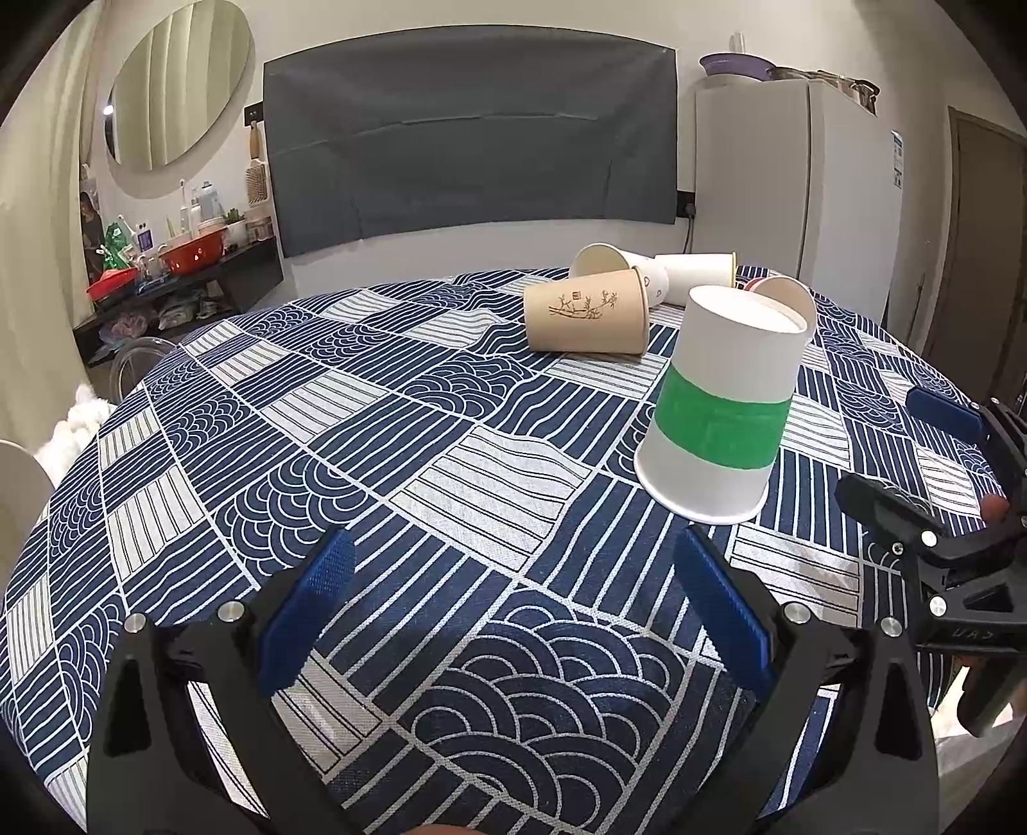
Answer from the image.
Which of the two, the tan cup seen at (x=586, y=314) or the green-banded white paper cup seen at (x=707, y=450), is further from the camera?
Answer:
the tan cup
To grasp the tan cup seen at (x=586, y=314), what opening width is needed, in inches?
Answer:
2.1 in
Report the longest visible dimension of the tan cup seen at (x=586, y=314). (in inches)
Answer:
3.4 in
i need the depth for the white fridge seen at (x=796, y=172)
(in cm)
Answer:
58.6 cm
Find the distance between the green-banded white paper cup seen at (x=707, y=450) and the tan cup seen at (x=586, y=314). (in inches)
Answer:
5.7 in
